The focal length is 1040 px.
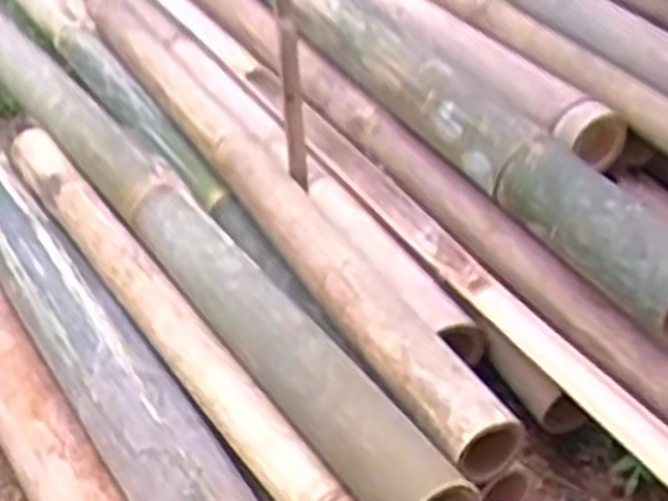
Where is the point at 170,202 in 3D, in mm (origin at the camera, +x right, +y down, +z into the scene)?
(-142, -42, 914)

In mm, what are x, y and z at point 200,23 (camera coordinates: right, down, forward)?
(-183, -312, 1464)

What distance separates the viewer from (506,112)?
3.450 ft

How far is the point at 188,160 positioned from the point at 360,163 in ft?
0.620

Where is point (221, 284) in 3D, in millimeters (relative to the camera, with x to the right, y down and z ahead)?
(-87, 26, 812)

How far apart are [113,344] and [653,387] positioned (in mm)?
450

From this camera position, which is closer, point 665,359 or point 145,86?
point 665,359

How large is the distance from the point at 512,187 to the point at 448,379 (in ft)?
1.058

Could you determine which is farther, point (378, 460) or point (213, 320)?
point (213, 320)

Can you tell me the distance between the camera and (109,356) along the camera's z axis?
81.6 centimetres

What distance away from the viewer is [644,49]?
3.526ft

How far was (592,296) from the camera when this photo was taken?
912 mm

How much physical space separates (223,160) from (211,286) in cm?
25.2

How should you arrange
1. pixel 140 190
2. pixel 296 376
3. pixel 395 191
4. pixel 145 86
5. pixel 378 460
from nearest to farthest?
pixel 378 460
pixel 296 376
pixel 140 190
pixel 395 191
pixel 145 86

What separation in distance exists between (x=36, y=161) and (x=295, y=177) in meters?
0.253

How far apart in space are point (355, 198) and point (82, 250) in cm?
31.1

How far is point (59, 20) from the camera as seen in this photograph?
62.51 inches

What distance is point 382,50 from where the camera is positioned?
1151 mm

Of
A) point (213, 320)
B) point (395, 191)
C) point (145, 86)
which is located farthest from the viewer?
point (145, 86)

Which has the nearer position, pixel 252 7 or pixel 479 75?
pixel 479 75

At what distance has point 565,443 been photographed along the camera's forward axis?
98.6cm

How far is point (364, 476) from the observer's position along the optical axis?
2.164 feet

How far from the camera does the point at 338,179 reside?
1157 mm
